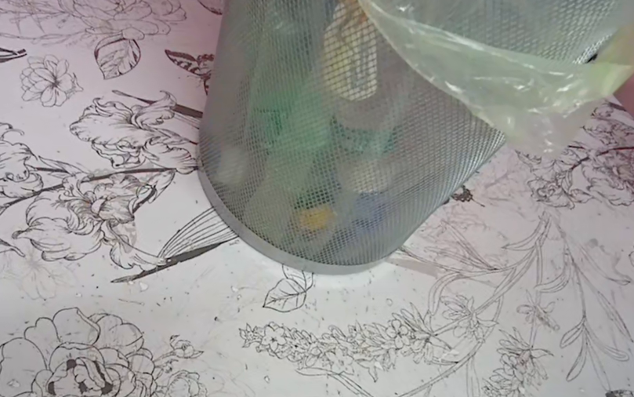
[request] Tell me how far into the scene the surface at (422, 120) sits, measured from the camera.
[reply] About 32.5cm.
[request] Is the gap between the camera and the surface at (106, 23) smaller than 100cm? Return a boolean.
[reply] True
[request] Camera-to-surface at (404, 140) range?
[reply] Estimated at 33.8cm.
